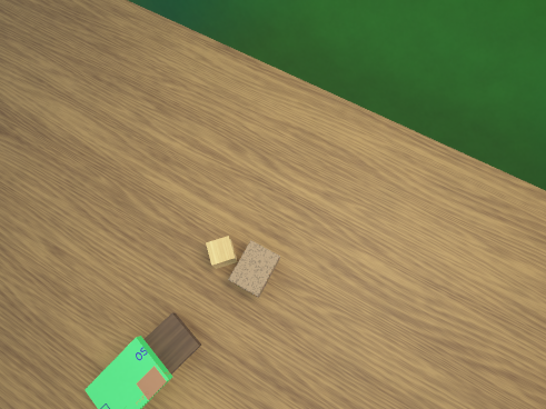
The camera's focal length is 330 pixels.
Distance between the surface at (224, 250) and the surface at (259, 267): 5.1 centimetres
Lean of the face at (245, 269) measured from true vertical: 90 degrees
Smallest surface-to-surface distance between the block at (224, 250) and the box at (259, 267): 0.5 centimetres
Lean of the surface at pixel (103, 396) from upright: 78 degrees
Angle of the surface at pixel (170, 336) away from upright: 90 degrees
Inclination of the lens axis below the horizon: 71 degrees
